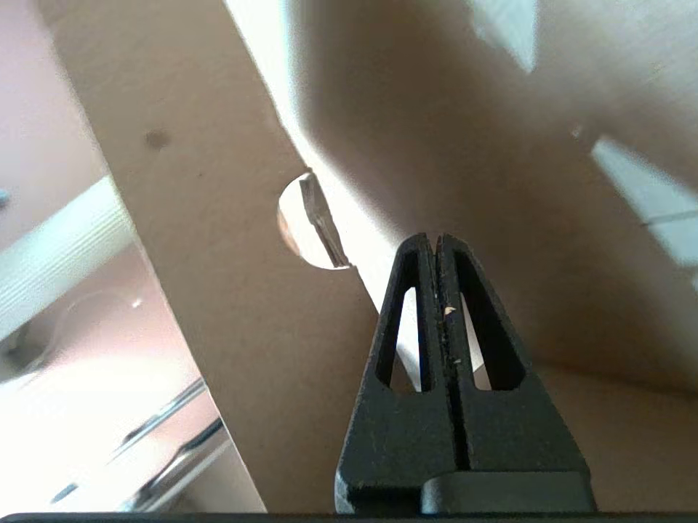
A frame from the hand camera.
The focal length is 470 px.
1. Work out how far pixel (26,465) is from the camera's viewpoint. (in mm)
Around 1430mm.
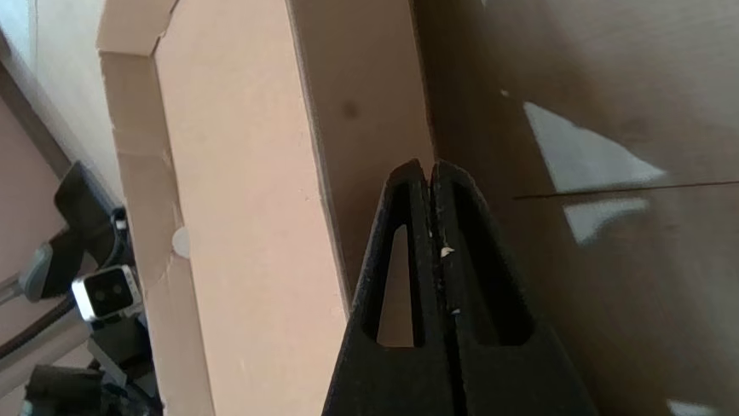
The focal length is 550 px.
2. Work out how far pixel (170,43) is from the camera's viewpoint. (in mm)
Around 329mm.
